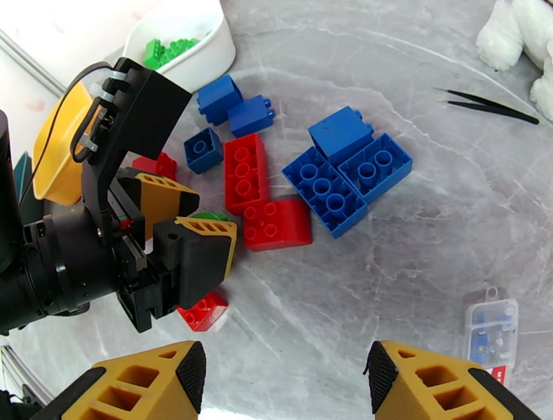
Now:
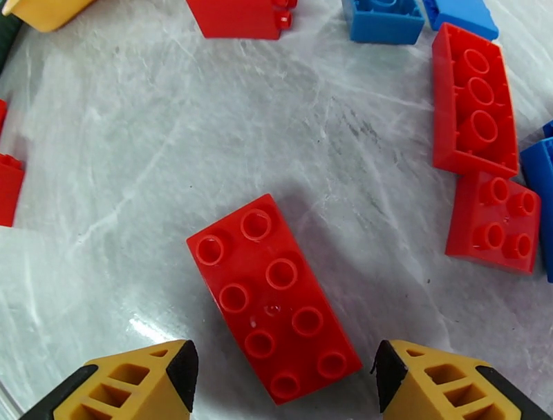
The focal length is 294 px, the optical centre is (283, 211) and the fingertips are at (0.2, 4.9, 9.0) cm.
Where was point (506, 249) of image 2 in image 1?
[259, 236]
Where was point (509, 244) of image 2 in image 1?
[261, 233]
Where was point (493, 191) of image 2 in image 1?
[246, 215]
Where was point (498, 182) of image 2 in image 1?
[248, 209]
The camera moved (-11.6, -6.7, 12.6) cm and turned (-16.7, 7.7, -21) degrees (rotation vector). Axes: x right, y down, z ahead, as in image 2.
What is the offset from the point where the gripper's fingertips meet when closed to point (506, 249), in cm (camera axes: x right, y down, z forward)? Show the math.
Match in image 1: (259, 236)
Lens distortion: too large to triangulate
Estimated depth ≈ 7.9 cm
Right of the camera ≈ 7.9 cm
Down from the camera ≈ 1.4 cm
Offset = (right, down, depth) − fingertips = (7.9, 1.4, 7.9) − (0.2, 4.9, 9.0) = (7.7, -3.5, -1.1) cm
Between the fingers? no
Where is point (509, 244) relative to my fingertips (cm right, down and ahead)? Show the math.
Match in image 1: (261, 233)
Lens distortion: too large to triangulate
Estimated depth ≈ 7.8 cm
Right of the camera ≈ 8.0 cm
Down from the camera ≈ 1.1 cm
Offset = (right, down, depth) − fingertips = (8.0, 1.1, 7.8) − (0.2, 4.9, 9.0) = (7.8, -3.8, -1.2) cm
Between the fingers? no
